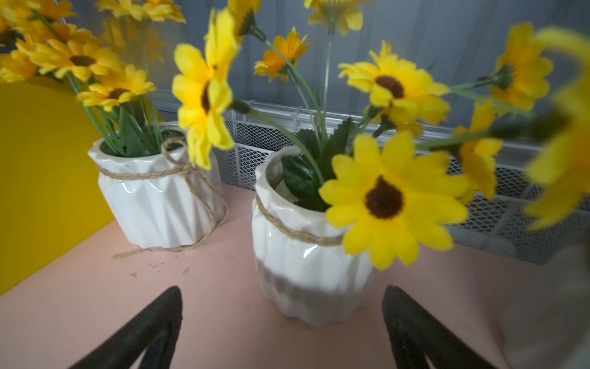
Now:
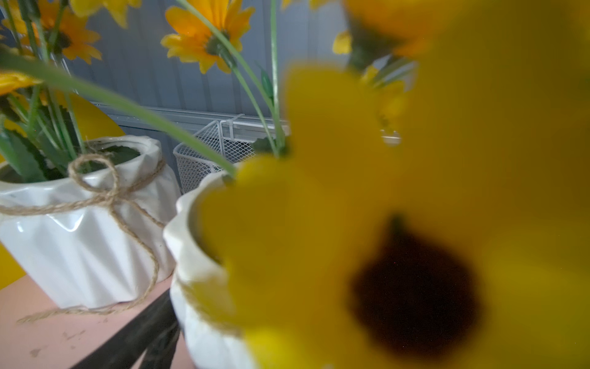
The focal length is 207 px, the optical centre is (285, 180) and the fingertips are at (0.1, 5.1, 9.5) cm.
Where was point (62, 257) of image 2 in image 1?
[152, 211]
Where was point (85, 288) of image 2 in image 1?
[164, 233]
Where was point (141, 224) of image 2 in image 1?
[201, 188]
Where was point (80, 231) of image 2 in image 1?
[166, 192]
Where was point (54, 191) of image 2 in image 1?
[152, 163]
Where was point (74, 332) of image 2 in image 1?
[156, 263]
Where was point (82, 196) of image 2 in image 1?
[168, 167]
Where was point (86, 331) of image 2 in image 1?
[164, 262]
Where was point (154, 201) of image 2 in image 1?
[209, 172]
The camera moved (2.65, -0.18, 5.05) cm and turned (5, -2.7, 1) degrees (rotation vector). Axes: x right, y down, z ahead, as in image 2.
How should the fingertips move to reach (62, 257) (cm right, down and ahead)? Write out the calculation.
In image 1: (152, 211)
Lens distortion: small
With the camera's turn undone = (152, 211) rotated by (-5, 2.7, -1) degrees = (164, 231)
Disparity in x = 164 - 62 = 102 px
Pixels from centre = 164 - 285 = -121 px
Depth = (focal length · move right - pixels from centre · move ahead) / disparity = (207 · 2.65 - (-121) · 5.05) / 102 = (548.55 - (-611.05)) / 102 = 1159.6 / 102 = 11.4 cm
Right of the camera ≈ -12.3 cm
Down from the camera ≈ 4.0 cm
Offset = (right, down, depth) - fingertips = (-12.3, 4.0, 11.4) - (0.1, 5.1, 9.5) = (-12.4, -1.1, 1.9) cm
Between the fingers? no
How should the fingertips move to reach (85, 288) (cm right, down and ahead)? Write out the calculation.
In image 1: (164, 233)
Lens distortion: small
With the camera's turn undone = (164, 233) rotated by (-5, 2.7, -1) degrees = (175, 253)
Disparity in x = 175 - 85 = 90 px
Pixels from centre = 175 - 285 = -110 px
Depth = (focal length · move right - pixels from centre · move ahead) / disparity = (207 · 2.65 - (-110) · 5.05) / 90 = (548.55 - (-555.5)) / 90 = 1104.05 / 90 = 12.3 cm
Right of the camera ≈ -11.9 cm
Down from the camera ≈ 5.9 cm
Offset = (right, down, depth) - fingertips = (-11.9, 5.9, 12.3) - (0.1, 5.1, 9.5) = (-12.0, 0.8, 2.8) cm
Between the fingers? no
